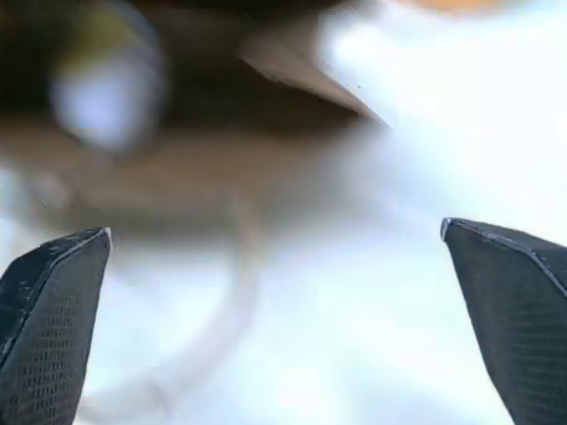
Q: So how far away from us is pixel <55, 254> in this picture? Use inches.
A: 3.0
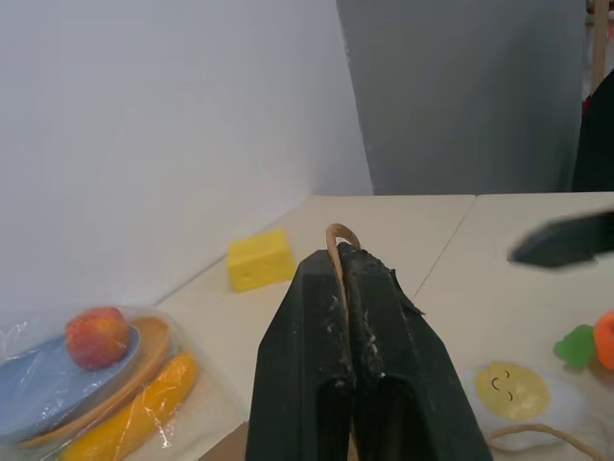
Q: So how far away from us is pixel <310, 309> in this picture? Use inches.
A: 2.6
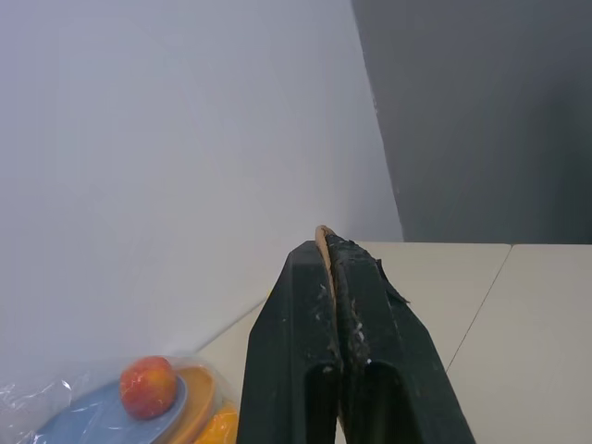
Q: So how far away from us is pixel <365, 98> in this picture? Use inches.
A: 36.9
